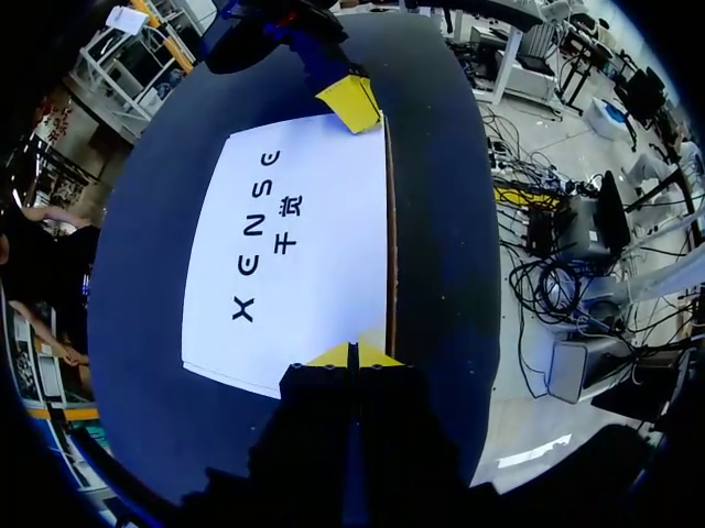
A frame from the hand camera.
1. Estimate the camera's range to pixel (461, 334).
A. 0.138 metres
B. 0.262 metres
A
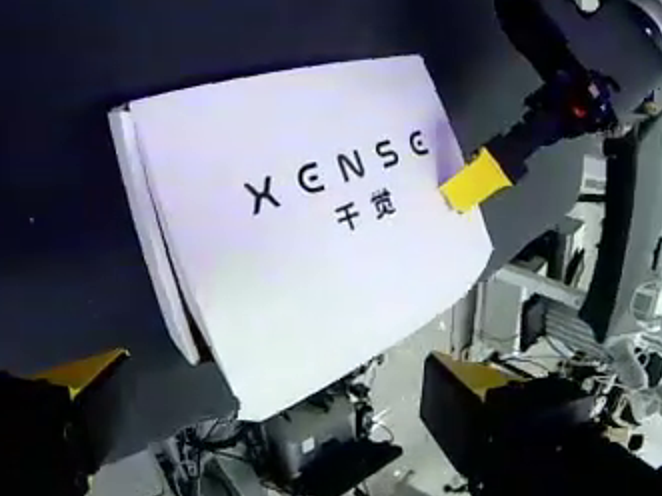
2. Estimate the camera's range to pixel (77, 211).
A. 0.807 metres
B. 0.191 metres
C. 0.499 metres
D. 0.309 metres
B
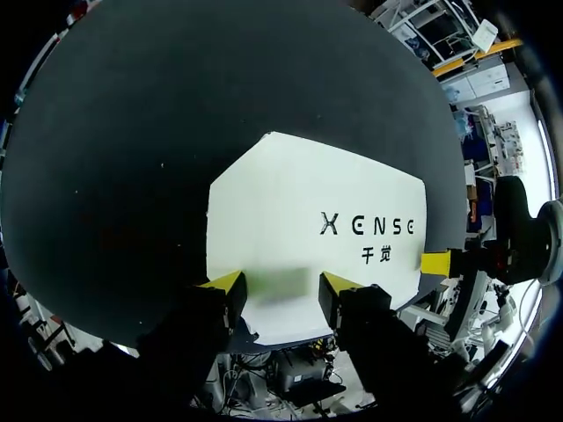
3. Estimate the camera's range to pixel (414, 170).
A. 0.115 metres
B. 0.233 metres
B
